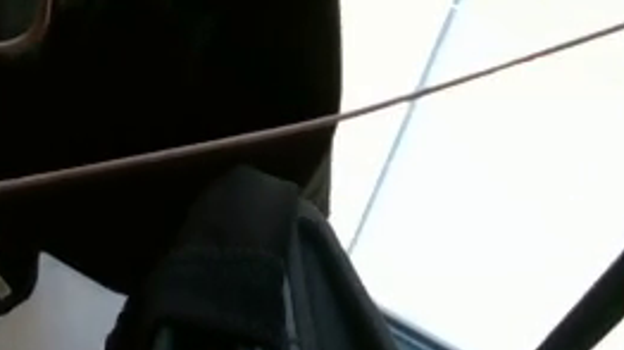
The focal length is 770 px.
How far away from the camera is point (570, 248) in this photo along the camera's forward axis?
1.166m

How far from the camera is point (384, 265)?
1.382m

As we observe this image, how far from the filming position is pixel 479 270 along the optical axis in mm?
1280

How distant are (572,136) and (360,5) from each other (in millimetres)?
325

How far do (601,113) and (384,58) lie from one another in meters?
0.292

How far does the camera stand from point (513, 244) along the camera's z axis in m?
1.211

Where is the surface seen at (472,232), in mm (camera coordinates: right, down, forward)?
(244, 89, 1234)

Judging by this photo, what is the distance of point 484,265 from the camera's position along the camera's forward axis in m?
1.267

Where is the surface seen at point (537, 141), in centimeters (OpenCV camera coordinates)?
(29.3, -4.2, 108.5)

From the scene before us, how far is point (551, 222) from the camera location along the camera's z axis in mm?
1155

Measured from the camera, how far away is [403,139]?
1.188 m

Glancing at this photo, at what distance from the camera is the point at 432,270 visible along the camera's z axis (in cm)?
133.3

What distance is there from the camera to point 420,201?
1.249m

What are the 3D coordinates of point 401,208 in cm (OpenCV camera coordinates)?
(14.1, 5.4, 127.6)
